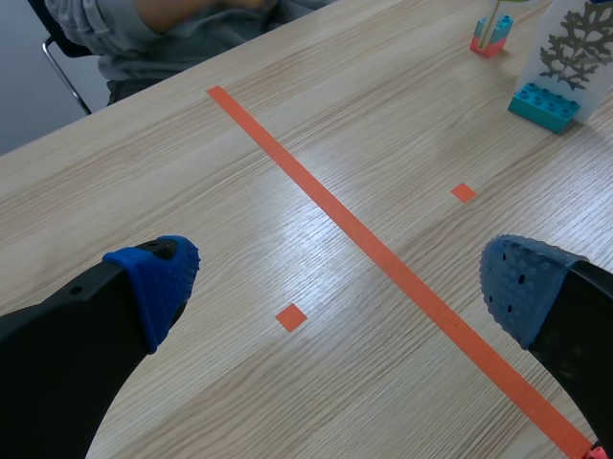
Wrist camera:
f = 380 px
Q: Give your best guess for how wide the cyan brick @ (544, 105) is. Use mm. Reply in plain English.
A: For the cyan brick @ (544, 105), the width is 40 mm.
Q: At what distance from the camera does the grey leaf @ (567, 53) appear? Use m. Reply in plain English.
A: The grey leaf @ (567, 53) sits 0.387 m from the camera.
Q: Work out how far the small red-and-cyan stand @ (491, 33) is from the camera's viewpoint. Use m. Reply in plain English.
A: Measured from the camera, the small red-and-cyan stand @ (491, 33) is 0.486 m away.
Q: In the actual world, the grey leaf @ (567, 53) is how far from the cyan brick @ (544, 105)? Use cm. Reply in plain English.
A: The actual distance between the grey leaf @ (567, 53) and the cyan brick @ (544, 105) is close to 5.4 cm.
